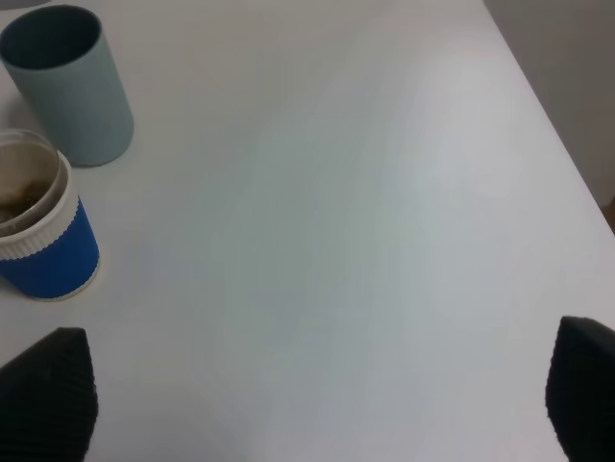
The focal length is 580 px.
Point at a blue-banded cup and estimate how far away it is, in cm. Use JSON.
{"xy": [43, 240], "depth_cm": 32.7}
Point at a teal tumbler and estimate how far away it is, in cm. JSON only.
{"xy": [70, 89], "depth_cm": 39.0}
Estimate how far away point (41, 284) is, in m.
0.361
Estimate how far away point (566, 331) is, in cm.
11.5
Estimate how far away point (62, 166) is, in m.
0.343
